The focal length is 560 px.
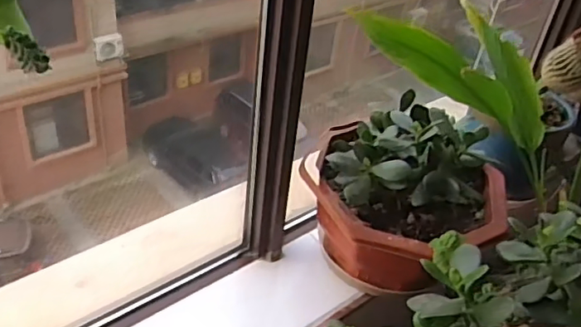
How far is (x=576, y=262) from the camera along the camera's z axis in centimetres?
58.4

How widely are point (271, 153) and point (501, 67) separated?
32.7 cm

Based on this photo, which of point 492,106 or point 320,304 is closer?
point 492,106

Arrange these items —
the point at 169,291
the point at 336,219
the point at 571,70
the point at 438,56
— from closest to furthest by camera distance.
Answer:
1. the point at 438,56
2. the point at 336,219
3. the point at 169,291
4. the point at 571,70

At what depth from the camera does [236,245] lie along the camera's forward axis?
2.681ft

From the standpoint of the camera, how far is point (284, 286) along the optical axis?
0.888 metres

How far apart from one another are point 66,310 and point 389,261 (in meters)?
0.434

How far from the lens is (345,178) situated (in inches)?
29.12

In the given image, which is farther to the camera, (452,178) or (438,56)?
(452,178)

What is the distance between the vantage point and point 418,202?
2.355 ft

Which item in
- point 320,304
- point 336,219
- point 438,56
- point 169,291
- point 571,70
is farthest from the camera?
point 320,304

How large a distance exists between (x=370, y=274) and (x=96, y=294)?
0.378 meters

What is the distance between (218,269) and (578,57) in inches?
24.06

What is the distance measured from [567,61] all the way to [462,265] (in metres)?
0.430

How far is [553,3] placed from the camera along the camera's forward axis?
1.066 metres

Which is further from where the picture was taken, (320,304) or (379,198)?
(320,304)

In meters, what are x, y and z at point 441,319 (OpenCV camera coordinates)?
(0.146, 0.151, 0.557)

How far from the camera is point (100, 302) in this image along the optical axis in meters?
0.748

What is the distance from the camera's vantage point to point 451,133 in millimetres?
731

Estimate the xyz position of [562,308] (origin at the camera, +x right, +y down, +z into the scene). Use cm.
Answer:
(27.5, 14.6, 58.5)

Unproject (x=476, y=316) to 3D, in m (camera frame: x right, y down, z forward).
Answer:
(0.182, 0.150, 0.563)

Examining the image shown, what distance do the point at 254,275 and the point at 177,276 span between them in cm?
12.2

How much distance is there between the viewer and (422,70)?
25.79 inches
